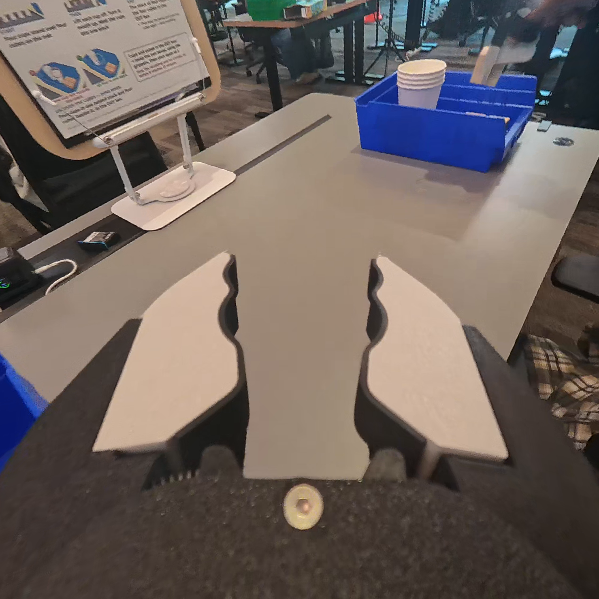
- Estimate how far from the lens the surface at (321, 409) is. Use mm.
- 340 millimeters.
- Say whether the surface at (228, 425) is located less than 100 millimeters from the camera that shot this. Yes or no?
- Yes.
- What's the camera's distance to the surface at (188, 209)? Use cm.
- I'd estimate 61.9 centimeters.
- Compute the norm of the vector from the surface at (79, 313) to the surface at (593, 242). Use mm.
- Around 1890 millimeters.
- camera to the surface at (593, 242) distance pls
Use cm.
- The camera is 140.6 centimeters from the surface at (593, 242).
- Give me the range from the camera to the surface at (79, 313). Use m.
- I'd say 0.477 meters.
